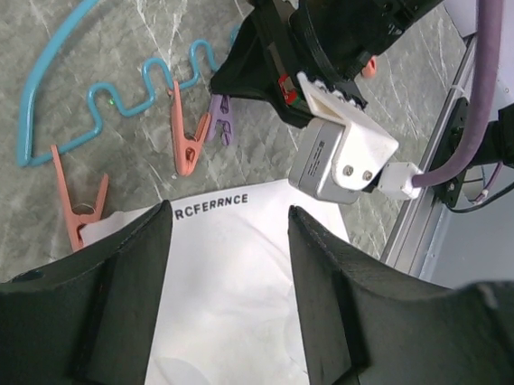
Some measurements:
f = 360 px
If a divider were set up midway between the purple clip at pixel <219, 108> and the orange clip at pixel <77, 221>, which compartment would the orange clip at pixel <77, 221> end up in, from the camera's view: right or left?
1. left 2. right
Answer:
1. left
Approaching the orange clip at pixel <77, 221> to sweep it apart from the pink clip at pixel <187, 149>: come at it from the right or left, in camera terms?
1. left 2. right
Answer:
2. right
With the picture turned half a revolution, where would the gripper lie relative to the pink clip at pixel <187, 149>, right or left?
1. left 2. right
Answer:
1. left
